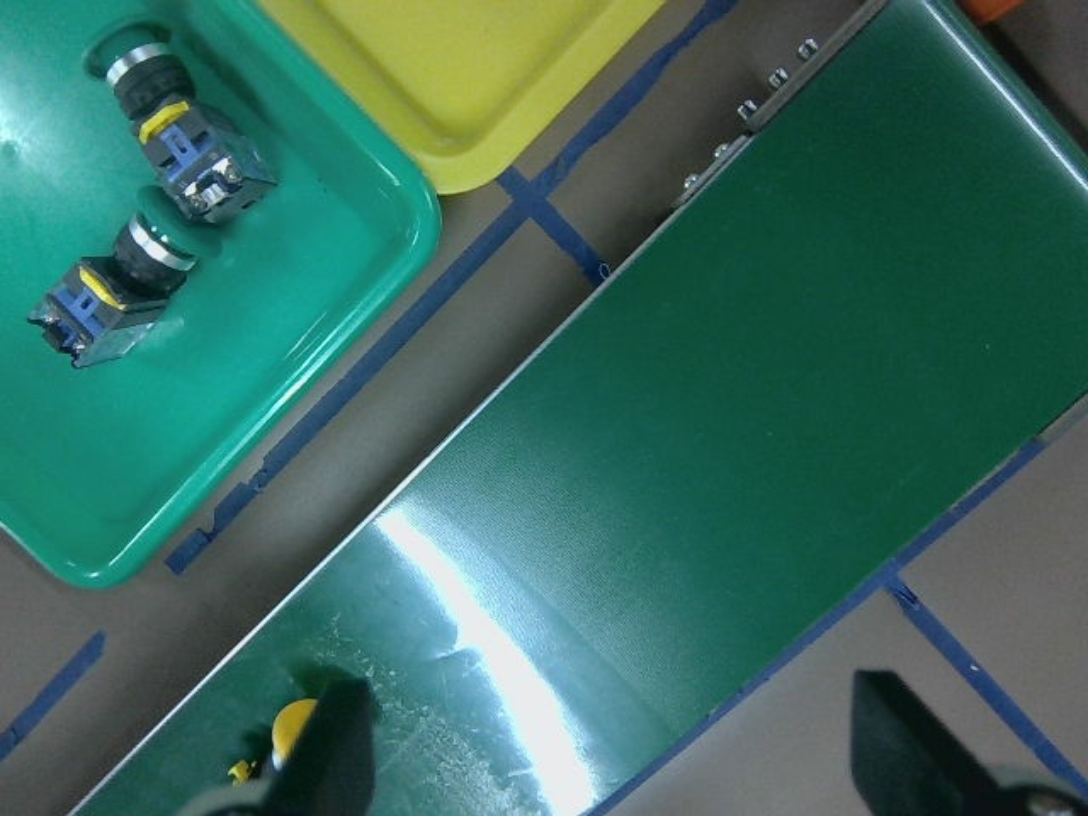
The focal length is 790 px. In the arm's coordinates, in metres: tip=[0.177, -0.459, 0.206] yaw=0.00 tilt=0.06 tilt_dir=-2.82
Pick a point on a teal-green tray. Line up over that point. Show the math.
Teal-green tray: at (114, 446)
Going straight down, the gripper lands at: (599, 512)
Gap right in the image ~ -0.229 m
Gap up in the image ~ 0.017 m
Image right, in the arm's axes = (cos(yaw), sin(yaw)) = (cos(0.00), sin(0.00)) = (1.000, 0.000)
Image up, in the arm's axes = (-sin(yaw), cos(yaw)) = (0.000, 1.000)
Move = gap right * image right + gap up * image up = -0.229 * (1.000, 0.000) + 0.017 * (0.000, 1.000) = (-0.229, 0.017) m
Goal = tip + move = (0.177, -0.459) + (-0.229, 0.017) = (-0.052, -0.442) m
Distance to move = sqrt((-0.229)**2 + 0.017**2) = 0.230 m
Lined up to begin with (within 0.02 m)? 0.230 >= 0.02, so no
